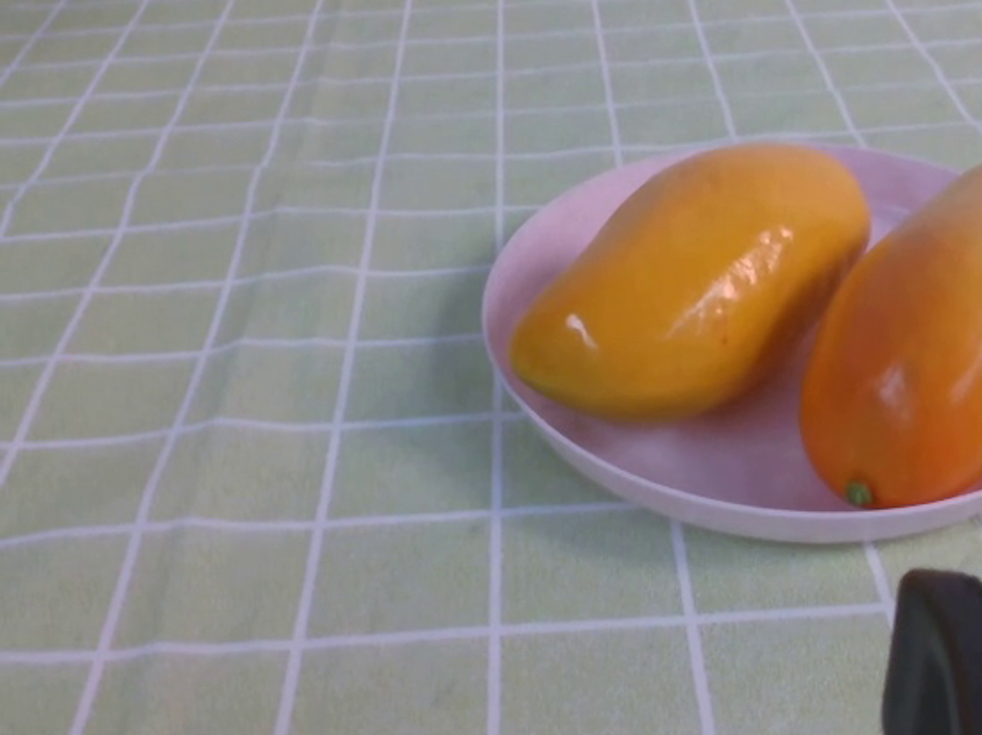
The pink plate at (728, 471) from the mango at (712, 269), distance? No need to be exact. Spell it out. five centimetres
Let's figure out how wide the mango at (712, 269) is. No need to be exact. Spell it out. six centimetres
